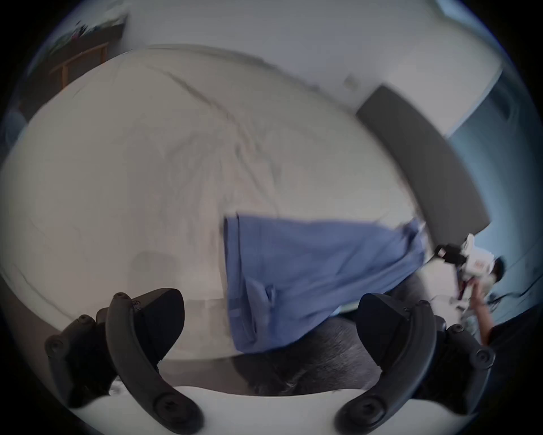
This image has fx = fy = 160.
Query: Would point (147, 252) be farther from the viewpoint than point (357, 152)? Yes or no?
Result: No.
Query: Estimate the distance from the camera to point (140, 224). Give it in cm.
Result: Around 12.9 centimeters.
Query: How far into the scene is point (213, 149), counting from the camera, in cm?
Result: Around 21.2 centimeters.
Query: Judging by depth only, is point (141, 234) nearer to the viewer than point (262, 85)? Yes or no?
Result: Yes.
Query: Along the viewing direction, how far away is point (341, 119), in cm?
Result: Around 72.2 centimeters.
Query: what's the real distance point (357, 152) to point (141, 234)
Give it in cm.
Result: Around 68.1 centimeters.
Query: How far off is point (262, 85) from point (341, 119), in cm?
Result: Around 50.4 centimeters.
